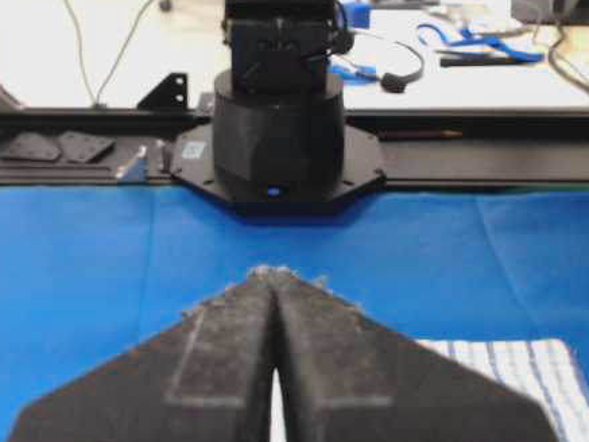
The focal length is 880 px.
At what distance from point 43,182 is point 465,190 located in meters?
0.349

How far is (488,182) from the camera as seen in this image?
722 millimetres

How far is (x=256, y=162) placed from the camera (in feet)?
2.191

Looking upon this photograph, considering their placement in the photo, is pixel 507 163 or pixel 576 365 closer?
pixel 576 365

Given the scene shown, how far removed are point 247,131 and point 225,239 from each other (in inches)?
3.31

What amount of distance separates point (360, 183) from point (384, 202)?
0.083 ft

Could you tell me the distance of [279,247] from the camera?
62.9cm

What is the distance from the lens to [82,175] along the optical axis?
73.5cm

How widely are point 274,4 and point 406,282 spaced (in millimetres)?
213

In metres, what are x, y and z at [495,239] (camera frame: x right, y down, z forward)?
(0.147, 0.013, 0.648)

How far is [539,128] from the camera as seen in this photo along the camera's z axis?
80.3 cm

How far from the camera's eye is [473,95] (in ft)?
3.412

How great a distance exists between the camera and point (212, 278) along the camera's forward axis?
593mm

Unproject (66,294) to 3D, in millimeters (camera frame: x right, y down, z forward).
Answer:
(-153, 49, 583)

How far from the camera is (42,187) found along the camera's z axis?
0.714m

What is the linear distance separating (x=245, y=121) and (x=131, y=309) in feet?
0.565

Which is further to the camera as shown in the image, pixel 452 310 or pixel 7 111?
pixel 7 111

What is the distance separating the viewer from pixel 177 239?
2.094ft

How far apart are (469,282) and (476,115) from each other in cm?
25.1

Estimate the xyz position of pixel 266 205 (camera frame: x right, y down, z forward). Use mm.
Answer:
(-21, -12, 660)
